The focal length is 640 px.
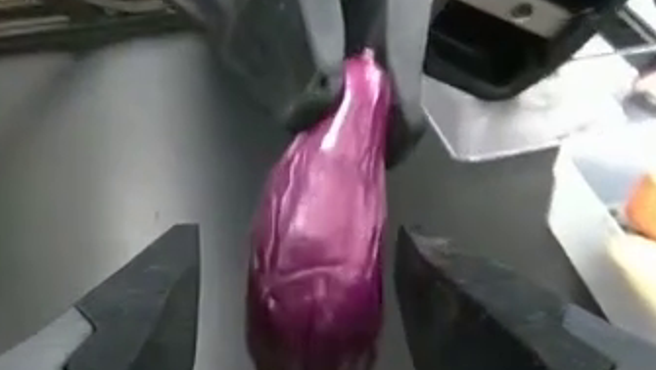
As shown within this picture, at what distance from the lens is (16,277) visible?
42.0cm

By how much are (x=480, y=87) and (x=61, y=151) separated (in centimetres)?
40.0

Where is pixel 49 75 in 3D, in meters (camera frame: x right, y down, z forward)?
(-0.263, -0.104, 0.574)

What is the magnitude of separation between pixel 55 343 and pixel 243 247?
0.39 metres

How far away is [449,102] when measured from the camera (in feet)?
1.84

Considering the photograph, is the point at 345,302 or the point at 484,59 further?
the point at 484,59

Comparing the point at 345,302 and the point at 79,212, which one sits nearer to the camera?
the point at 345,302

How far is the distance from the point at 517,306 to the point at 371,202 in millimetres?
27

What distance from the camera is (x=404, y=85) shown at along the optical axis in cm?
10.9

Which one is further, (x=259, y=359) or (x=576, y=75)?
(x=576, y=75)

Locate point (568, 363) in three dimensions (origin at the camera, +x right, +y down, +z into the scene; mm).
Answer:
(23, 17, 66)

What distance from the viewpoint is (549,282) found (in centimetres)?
44.2

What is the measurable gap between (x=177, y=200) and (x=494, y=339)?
16.54 inches

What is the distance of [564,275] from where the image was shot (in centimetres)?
44.7

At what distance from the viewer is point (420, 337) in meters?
0.10

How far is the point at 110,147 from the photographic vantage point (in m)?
0.51

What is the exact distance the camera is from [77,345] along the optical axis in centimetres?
6.4
